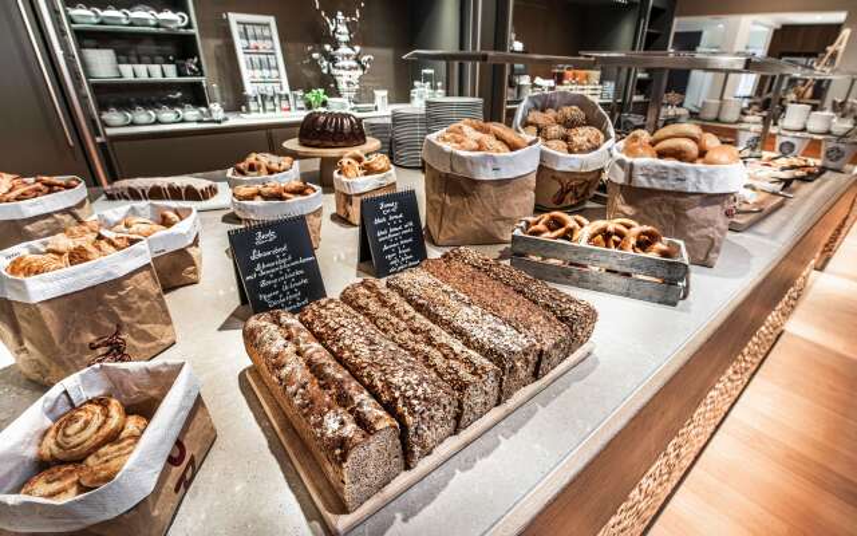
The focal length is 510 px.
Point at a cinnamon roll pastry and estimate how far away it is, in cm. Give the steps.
Pixel: (83, 430)
Endpoints: (39, 457), (123, 408)
Apparent size = sqrt((123 - 39)**2 + (457 - 408)**2) = 97 px
True size ~ 11.3 cm
Depth = focal length * true size / apparent size = 510 * 11.3 / 97 = 59.4 cm
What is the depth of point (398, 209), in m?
1.03
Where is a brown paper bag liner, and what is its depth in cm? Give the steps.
Pixel: (91, 323)
Endpoints: (10, 349), (165, 303)
Apparent size = sqrt((165 - 10)**2 + (349 - 303)**2) = 162 px
True size ~ 23.4 cm
Depth = focal length * true size / apparent size = 510 * 23.4 / 162 = 73.7 cm
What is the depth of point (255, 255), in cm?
83.9
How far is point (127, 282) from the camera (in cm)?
75.2
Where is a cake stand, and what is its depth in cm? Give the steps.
Pixel: (328, 156)
Endpoints: (289, 154), (379, 148)
Apparent size = sqrt((379 - 289)**2 + (154 - 148)**2) = 90 px
True size ~ 27.0 cm
Depth = focal length * true size / apparent size = 510 * 27.0 / 90 = 153.0 cm
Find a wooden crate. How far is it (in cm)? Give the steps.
Pixel: (604, 268)
Endpoints: (512, 252), (688, 283)
Apparent size = sqrt((688 - 512)**2 + (283 - 252)**2) = 179 px
True size ~ 35.2 cm
Depth = focal length * true size / apparent size = 510 * 35.2 / 179 = 100.3 cm
